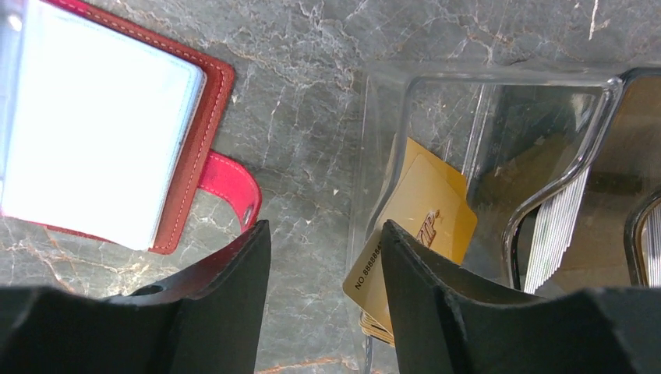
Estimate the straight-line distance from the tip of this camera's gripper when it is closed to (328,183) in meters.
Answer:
0.04

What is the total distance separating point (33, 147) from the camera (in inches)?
5.52

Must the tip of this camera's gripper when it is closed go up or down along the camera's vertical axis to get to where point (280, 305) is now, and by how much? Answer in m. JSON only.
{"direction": "down", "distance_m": 0.060}

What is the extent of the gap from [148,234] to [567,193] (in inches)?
7.59

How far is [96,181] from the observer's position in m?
0.15

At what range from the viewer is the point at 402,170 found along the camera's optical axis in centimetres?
16.8

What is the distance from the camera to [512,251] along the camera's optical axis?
16.6 centimetres

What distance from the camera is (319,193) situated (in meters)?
0.19

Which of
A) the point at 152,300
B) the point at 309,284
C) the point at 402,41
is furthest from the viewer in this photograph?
the point at 309,284

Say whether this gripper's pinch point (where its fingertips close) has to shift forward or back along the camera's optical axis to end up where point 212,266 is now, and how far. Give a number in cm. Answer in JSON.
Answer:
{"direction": "back", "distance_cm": 5.7}

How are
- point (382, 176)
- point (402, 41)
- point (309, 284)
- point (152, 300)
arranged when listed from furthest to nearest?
1. point (309, 284)
2. point (382, 176)
3. point (402, 41)
4. point (152, 300)

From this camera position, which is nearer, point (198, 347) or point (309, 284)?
point (198, 347)

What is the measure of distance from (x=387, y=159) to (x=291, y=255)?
80 millimetres

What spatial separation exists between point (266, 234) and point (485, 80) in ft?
0.45

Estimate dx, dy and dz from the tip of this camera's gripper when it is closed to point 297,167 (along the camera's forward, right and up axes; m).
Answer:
(0.028, -0.015, 0.027)

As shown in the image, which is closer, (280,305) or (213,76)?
(213,76)

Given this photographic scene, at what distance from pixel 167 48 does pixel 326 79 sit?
6.9cm

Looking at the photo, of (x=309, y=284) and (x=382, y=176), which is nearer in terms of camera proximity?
(x=382, y=176)

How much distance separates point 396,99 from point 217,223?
115mm

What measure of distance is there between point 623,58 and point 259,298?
0.23m

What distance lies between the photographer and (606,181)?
209 millimetres

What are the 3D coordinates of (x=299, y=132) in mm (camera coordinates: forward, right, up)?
(169, -15, 28)

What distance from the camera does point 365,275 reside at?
0.14 m

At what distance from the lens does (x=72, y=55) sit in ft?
0.43

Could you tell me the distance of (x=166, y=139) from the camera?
146 mm

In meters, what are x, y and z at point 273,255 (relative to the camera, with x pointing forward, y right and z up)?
(0.200, -0.033, -0.040)

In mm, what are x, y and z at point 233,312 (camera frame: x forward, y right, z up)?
(88, -25, -33)
